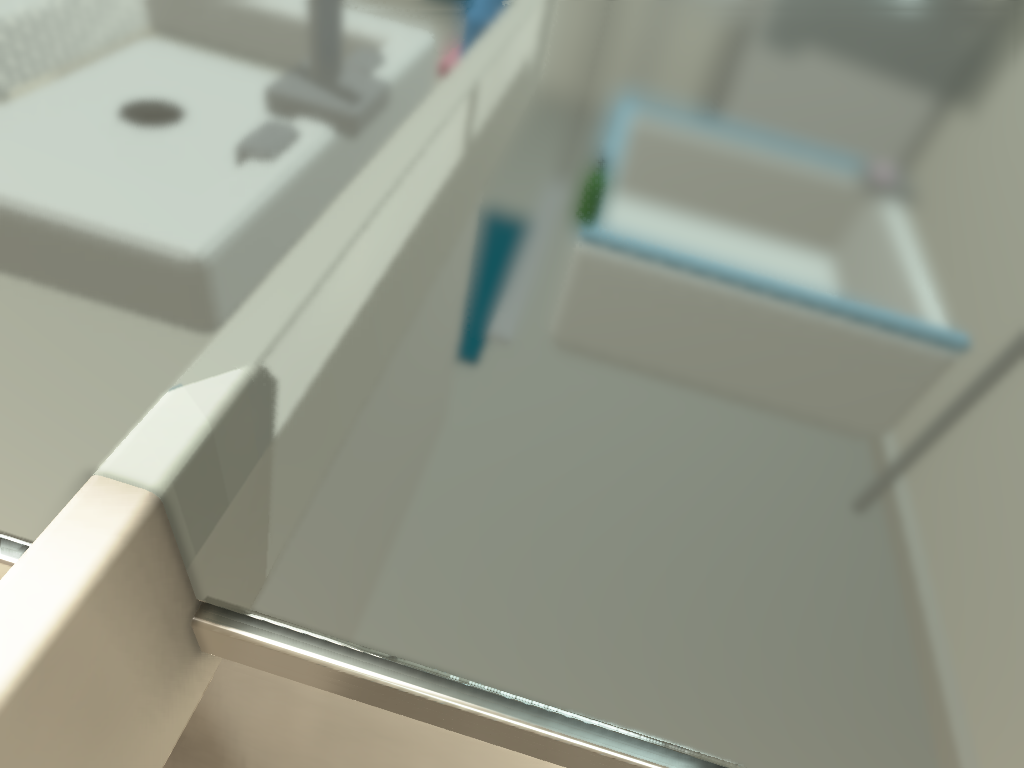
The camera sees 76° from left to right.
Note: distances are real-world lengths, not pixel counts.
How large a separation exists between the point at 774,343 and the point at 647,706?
206 mm

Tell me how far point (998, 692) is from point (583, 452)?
0.548ft

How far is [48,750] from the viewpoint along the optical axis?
0.760ft

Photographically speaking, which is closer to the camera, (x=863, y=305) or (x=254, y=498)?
(x=863, y=305)

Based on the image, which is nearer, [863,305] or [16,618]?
[863,305]

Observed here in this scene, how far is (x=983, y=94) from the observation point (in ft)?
0.338

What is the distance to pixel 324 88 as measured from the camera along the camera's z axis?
12.7cm

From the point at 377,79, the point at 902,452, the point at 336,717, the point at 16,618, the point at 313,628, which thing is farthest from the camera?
the point at 336,717

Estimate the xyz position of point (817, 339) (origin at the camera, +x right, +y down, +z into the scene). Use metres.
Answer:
(0.066, -0.010, 0.140)

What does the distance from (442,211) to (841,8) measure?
0.079 meters

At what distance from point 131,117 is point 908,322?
16.9 cm

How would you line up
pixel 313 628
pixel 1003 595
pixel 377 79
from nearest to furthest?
pixel 377 79, pixel 1003 595, pixel 313 628

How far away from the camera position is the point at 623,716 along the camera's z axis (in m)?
0.298

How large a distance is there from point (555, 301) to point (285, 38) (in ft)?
0.245

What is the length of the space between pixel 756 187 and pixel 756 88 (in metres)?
0.018

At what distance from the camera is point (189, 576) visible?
0.302m

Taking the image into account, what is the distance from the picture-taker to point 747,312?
0.140 m

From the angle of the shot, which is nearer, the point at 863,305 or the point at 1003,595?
the point at 863,305

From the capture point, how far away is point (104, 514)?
245 mm

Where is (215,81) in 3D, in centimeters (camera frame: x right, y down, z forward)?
(-6.0, -6.1, 13.1)

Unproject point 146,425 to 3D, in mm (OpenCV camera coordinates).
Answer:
(-125, 14, 224)

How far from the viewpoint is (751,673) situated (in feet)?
0.803

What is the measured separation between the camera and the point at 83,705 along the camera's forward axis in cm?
24.6
